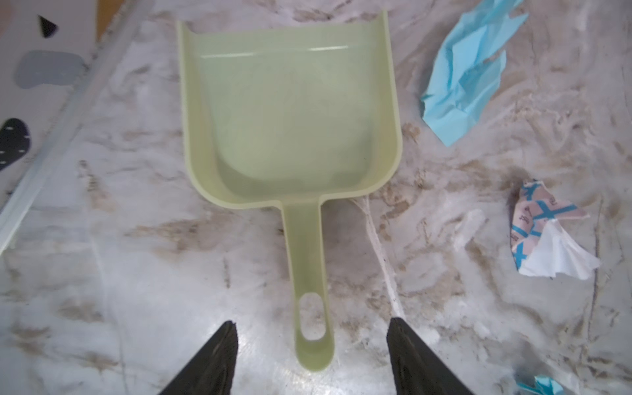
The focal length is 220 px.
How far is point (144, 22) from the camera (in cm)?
14.7
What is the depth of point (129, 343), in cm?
13.8
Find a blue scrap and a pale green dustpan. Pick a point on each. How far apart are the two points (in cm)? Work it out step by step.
Blue scrap: at (468, 68), depth ≈ 13.8 cm
Pale green dustpan: at (290, 119), depth ≈ 14.6 cm
Offset in the image plane ≈ 11.5 cm
Depth offset = 14.6 − 13.8 = 0.8 cm
Distance = √(offset in the image plane² + depth offset²) = √(11.5² + 0.8²) = 11.5 cm
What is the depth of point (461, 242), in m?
0.146
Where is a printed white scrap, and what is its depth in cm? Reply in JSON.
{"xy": [547, 239], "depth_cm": 13.7}
